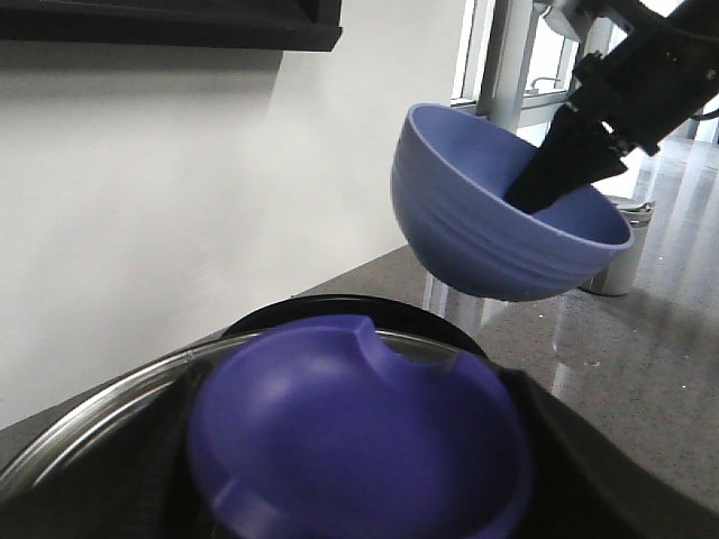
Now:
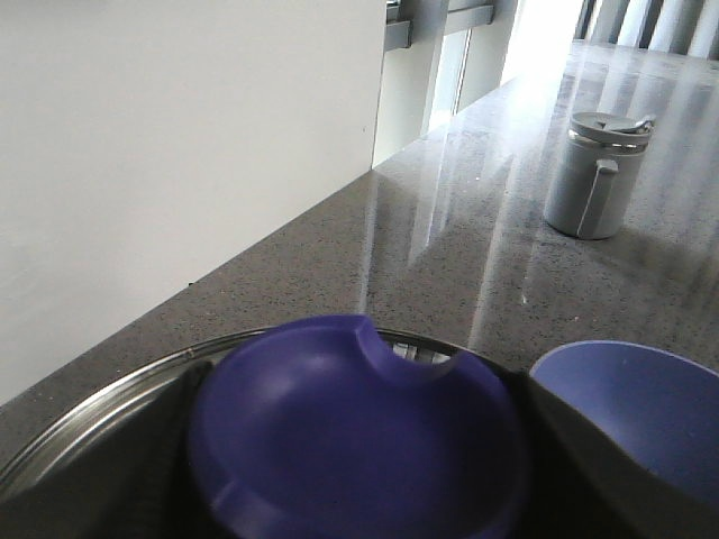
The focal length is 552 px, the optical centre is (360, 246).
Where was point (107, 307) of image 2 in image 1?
[242, 299]
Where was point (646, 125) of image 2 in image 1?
[647, 205]
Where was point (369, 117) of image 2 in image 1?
hidden
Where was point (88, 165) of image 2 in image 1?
[245, 208]
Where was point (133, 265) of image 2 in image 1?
[260, 275]
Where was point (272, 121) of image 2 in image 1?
[357, 190]
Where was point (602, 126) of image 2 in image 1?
[615, 206]
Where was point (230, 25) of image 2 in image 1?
[335, 128]
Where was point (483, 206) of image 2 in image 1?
hidden
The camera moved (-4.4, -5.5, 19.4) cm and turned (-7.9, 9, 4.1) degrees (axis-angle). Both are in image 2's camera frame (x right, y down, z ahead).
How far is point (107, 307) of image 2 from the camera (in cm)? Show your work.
Match in image 1: (242, 299)
Lens distortion: small
Corrected for the turn = (242, 299) rotated by (7.9, -9, -4.1) degrees = (150, 235)
Parallax in y = 235 − 307 = -72 px
Pixels from centre = 235 − 246 = -11 px
Depth = (focal length × move down − pixels from centre × move ahead) ÷ parallax = (552 × (-5.5) − (-11) × 19.4) ÷ (-72) = (-3036 − (-213.4)) ÷ (-72) = -2822.6 ÷ (-72) = 39.2 cm
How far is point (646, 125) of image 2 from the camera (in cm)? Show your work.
Match in image 1: (647, 205)
Lens distortion: small
Corrected for the turn = (647, 205) rotated by (7.9, -9, -4.1) degrees = (543, 116)
Parallax in x = 543 − 646 = -103 px
Pixels from centre = 543 − 360 = 183 px
Depth = (focal length × move right − pixels from centre × move ahead) ÷ parallax = (552 × (-4.4) − 183 × 19.4) ÷ (-103) = (-2428.8 − 3550.2) ÷ (-103) = -5979 ÷ (-103) = 58.0 cm
